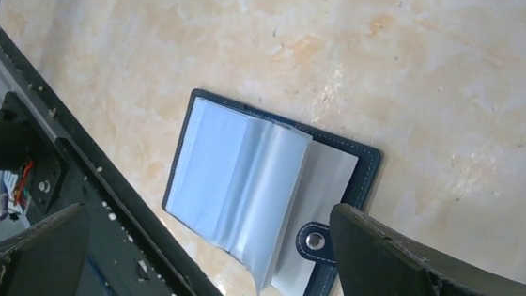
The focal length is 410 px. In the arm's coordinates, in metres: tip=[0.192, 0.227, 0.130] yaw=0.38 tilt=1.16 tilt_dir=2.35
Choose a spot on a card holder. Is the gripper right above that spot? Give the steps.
Card holder: at (312, 232)
Where the gripper would land: (344, 213)
Offset right in the image ≈ -0.005 m
Offset up in the image ≈ -0.011 m
Image right, in the arm's axes = (cos(yaw), sin(yaw)) = (cos(0.38), sin(0.38)) = (0.929, 0.371)
Image up, in the arm's axes = (-sin(yaw), cos(yaw)) = (-0.371, 0.929)
Move = offset right × image right + offset up × image up = -0.005 × (0.929, 0.371) + (-0.011) × (-0.371, 0.929) = (-0.001, -0.012) m
Goal = tip + move = (0.192, 0.227) + (-0.001, -0.012) = (0.191, 0.215) m
Distance to move = √((-0.001)² + (-0.012)²) = 0.012 m
Lined up (within 0.02 m)? 0.012 < 0.02, so yes
